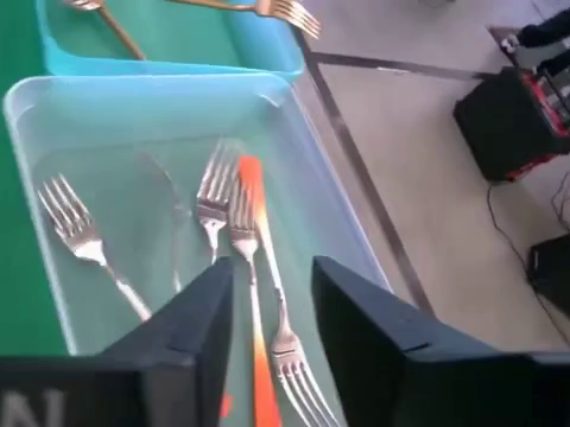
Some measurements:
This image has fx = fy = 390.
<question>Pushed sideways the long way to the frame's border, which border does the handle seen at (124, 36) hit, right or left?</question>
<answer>right</answer>
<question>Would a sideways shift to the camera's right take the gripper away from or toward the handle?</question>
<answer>away from</answer>
